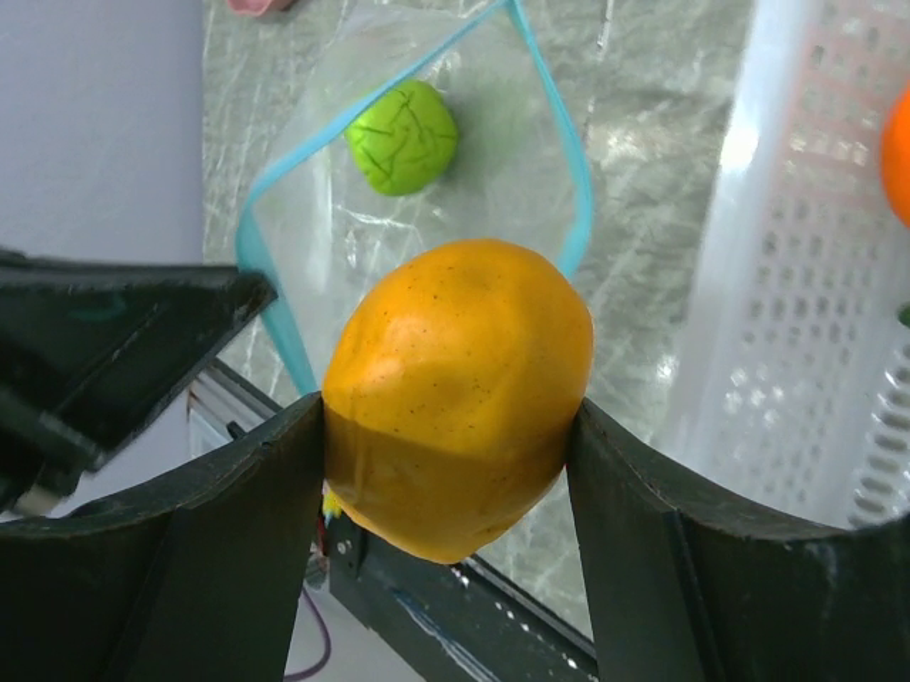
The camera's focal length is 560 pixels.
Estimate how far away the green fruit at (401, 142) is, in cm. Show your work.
True size ≈ 6.5 cm
Endpoints: (362, 170), (447, 111)
Apparent size = sqrt((447 - 362)^2 + (170 - 111)^2) = 103 px
Distance from the camera = focal length * true size / apparent size = 560 * 6.5 / 103 = 35.3 cm
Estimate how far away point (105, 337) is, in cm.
18.4
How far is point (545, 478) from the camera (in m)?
0.130
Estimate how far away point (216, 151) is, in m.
0.615
